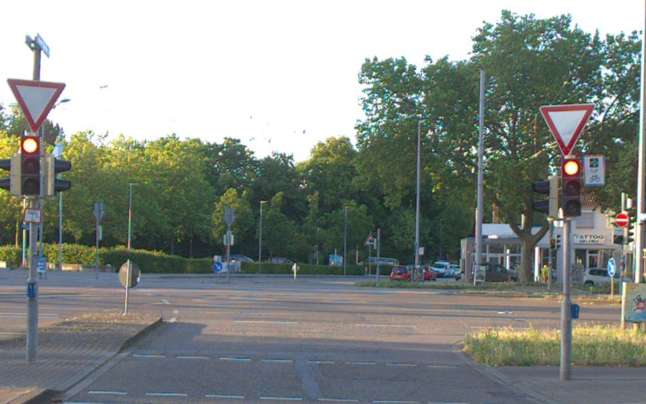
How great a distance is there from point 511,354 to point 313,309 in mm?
12909

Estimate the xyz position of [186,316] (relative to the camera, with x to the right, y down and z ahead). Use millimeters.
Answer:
(-3418, 2740, 27137)

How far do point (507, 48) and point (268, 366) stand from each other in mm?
51901

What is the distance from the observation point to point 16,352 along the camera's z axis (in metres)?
16.9

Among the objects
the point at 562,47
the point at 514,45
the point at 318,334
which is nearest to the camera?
the point at 318,334

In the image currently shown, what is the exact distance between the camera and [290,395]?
13.0 m

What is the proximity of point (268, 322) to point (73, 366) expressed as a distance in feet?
36.2

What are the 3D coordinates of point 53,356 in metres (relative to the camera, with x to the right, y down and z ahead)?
(-4.08, 2.22, 16.32)

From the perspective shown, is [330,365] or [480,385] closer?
[480,385]

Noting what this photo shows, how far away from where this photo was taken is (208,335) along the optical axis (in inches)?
842

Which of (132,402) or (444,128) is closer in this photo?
(132,402)

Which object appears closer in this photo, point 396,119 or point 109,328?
point 109,328

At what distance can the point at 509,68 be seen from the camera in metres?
65.2

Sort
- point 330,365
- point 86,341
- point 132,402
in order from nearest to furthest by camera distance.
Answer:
point 132,402, point 330,365, point 86,341

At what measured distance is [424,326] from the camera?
26528mm

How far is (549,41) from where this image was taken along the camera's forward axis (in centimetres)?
6745

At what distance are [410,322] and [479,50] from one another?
151ft

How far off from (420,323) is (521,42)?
141 ft

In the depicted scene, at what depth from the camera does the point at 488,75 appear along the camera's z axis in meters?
66.8

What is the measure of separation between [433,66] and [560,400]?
5803 cm

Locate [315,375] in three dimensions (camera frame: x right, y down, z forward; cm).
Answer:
(-11, 232, 1521)

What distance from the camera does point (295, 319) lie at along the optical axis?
26985 mm

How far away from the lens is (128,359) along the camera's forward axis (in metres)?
16.3
